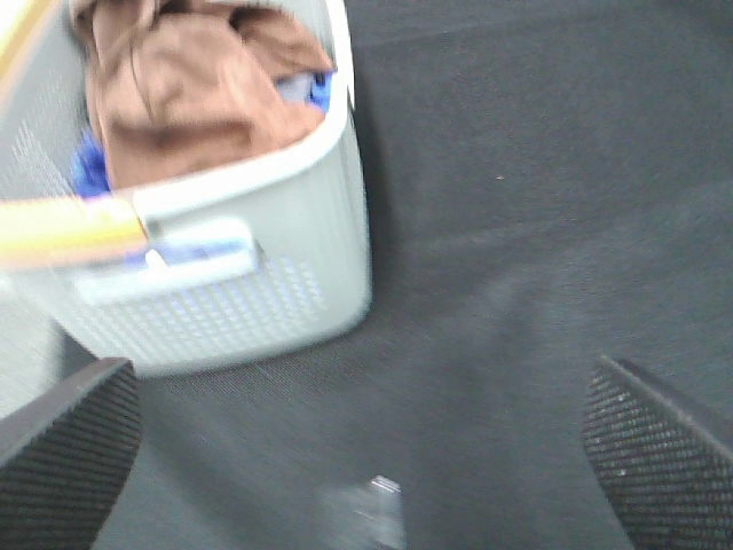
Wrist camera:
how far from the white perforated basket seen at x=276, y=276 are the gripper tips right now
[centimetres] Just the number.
25.8

